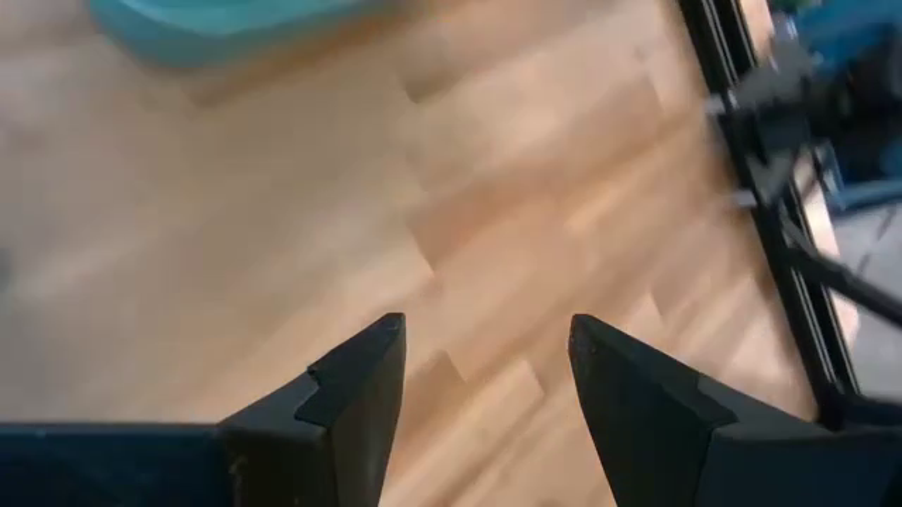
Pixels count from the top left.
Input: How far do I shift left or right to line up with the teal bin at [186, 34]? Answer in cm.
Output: Left 10.1 cm.
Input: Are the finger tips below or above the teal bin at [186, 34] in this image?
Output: Below.
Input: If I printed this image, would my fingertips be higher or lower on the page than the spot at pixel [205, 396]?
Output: Higher.
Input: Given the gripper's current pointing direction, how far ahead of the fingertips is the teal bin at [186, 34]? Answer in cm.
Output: Approx. 7.3 cm.
